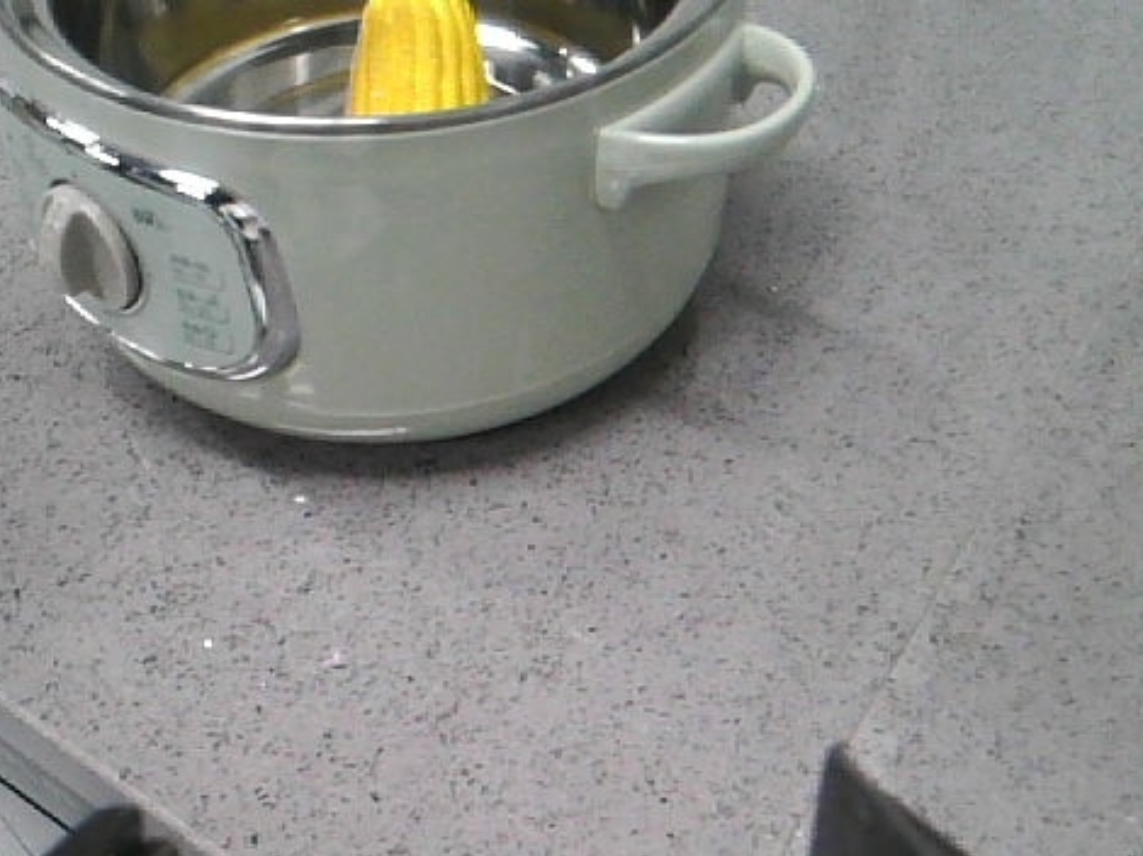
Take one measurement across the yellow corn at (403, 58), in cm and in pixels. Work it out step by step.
True size ~ 4.4 cm
Endpoints: (356, 58), (482, 58)
Size in pixels = 482 - 356 = 126 px
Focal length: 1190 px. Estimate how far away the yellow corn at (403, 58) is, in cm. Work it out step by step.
Distance = focal length * true size / size in pixels = 1190 * 4.4 / 126 = 41.6 cm
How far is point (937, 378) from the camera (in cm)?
43.6
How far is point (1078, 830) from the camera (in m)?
0.328
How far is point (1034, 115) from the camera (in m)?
0.534
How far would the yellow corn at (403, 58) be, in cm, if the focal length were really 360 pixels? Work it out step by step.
Distance = focal length * true size / size in pixels = 360 * 4.4 / 126 = 12.6 cm
